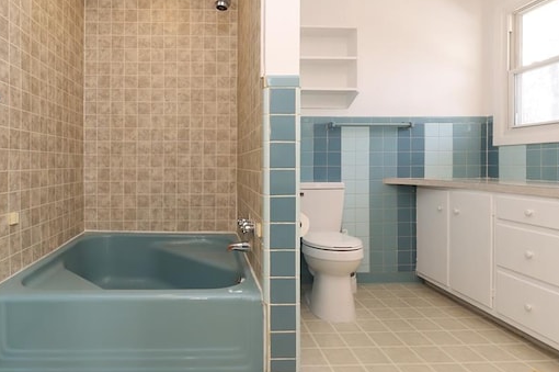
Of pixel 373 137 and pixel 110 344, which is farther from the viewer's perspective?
pixel 373 137

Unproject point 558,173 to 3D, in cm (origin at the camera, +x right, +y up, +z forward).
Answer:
(178, 8, 281)

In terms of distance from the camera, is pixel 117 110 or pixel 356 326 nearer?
pixel 356 326

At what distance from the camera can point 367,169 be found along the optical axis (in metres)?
3.40

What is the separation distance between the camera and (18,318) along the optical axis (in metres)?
1.73

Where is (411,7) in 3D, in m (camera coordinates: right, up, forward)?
(1.01, 1.37, 3.37)

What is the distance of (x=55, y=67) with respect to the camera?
100 inches

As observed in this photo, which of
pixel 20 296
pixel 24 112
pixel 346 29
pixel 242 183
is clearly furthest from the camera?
pixel 346 29

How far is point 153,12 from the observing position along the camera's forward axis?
313cm

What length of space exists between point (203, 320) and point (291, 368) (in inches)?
15.8

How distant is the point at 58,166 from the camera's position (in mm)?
2623

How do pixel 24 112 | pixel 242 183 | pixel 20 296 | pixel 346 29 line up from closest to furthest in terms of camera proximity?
pixel 20 296 < pixel 24 112 < pixel 242 183 < pixel 346 29

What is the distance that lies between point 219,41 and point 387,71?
1288 mm

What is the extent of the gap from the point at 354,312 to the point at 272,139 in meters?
1.39

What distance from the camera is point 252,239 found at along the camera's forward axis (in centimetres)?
217

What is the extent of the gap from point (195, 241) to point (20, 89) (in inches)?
56.0

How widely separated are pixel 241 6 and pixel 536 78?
2105 mm

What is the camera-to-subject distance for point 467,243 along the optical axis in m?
2.69

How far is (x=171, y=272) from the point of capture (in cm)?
284

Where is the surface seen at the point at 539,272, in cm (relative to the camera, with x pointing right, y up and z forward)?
(123, -41, 209)

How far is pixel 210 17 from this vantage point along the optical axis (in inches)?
124

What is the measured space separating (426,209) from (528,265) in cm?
109
